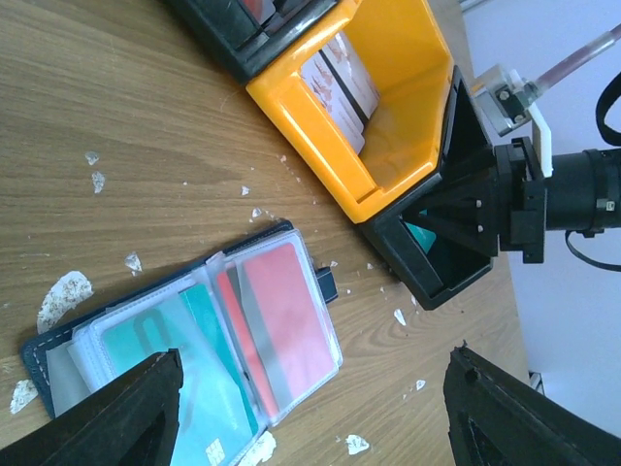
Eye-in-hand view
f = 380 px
distance camera the spot at (413, 212)
Use mm. Format: JSON
=> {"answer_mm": 308}
Depth-wise, which is further back, the spot at (71, 405) or the spot at (419, 288)? Format: JSON
=> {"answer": "spot at (419, 288)"}
How far is the spot at (556, 256) from where the picture was taken? Use mm. Format: JSON
=> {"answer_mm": 660}
Length of the straight line joining the spot at (565, 101) and the spot at (556, 256)? Use mm. Format: JSON
=> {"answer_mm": 266}
Measure how much further back the spot at (505, 224) is relative to the spot at (29, 176). Use mm. Format: JSON
=> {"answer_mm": 124}
How far is the spot at (565, 101) from where the picture was taken? Use mm. Format: JSON
=> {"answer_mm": 640}
